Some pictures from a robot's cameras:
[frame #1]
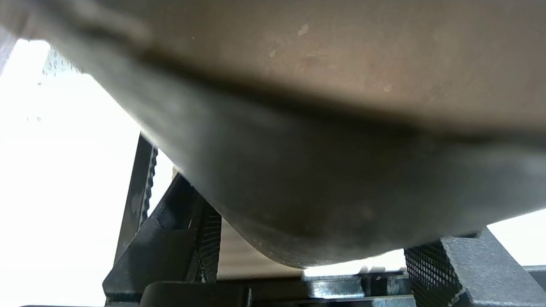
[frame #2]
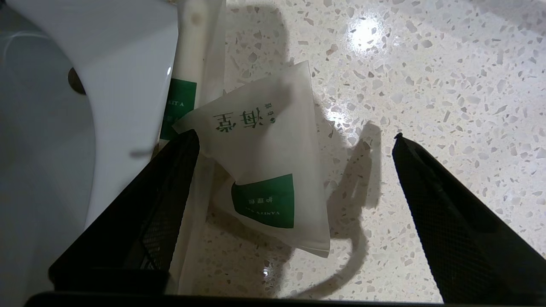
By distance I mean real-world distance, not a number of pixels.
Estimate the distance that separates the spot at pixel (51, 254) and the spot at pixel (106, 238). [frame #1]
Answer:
The distance separating the spot at pixel (51, 254) and the spot at pixel (106, 238) is roughly 3.2 cm.
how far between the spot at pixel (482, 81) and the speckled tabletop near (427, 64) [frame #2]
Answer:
The Euclidean distance from the spot at pixel (482, 81) to the speckled tabletop near (427, 64) measures 3.1 cm.
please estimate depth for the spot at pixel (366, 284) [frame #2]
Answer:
The spot at pixel (366, 284) lies at roughly 16.7 cm from the camera.
